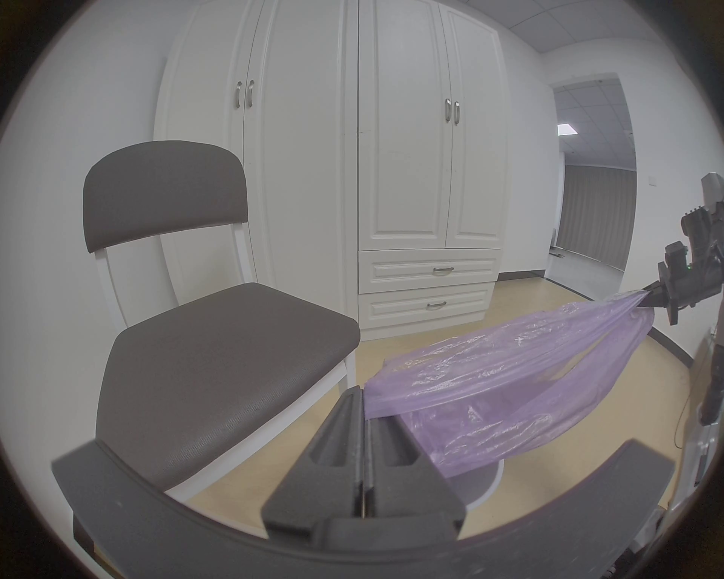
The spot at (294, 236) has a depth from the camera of 672 mm.
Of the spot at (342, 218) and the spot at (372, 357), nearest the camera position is the spot at (342, 218).
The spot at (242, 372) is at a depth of 191 mm.
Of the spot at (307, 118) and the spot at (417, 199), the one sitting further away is the spot at (417, 199).
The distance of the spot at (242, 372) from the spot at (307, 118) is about 753 mm.
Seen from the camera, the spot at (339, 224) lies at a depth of 692 mm.
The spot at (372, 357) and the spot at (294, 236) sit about 597 mm from each other.
